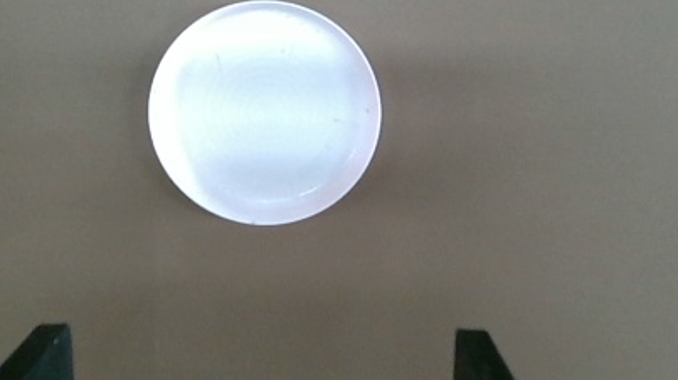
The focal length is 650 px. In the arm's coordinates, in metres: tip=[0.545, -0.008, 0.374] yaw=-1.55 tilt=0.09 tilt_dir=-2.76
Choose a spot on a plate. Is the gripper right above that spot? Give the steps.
Plate: pixel (264, 108)
Going straight down, the gripper lands at: (278, 88)
Error right in the picture ≈ -0.011 m
Error up in the picture ≈ -0.017 m
Picture right, in the arm's axes = (cos(yaw), sin(yaw)) = (cos(-1.55), sin(-1.55)) = (0.021, -1.000)
Picture up, in the arm's axes = (-sin(yaw), cos(yaw)) = (1.000, 0.021)
Move = error right × picture right + error up × picture up = -0.011 × (0.021, -1.000) + (-0.017) × (1.000, 0.021) = (-0.017, 0.011) m
Goal = tip + move = (0.545, -0.008) + (-0.017, 0.011) = (0.528, 0.003) m
Length of the move = √((-0.017)² + 0.011²) = 0.02025 m
Lined up (within 0.02 m)? 0.02025 ≥ 0.02, so no
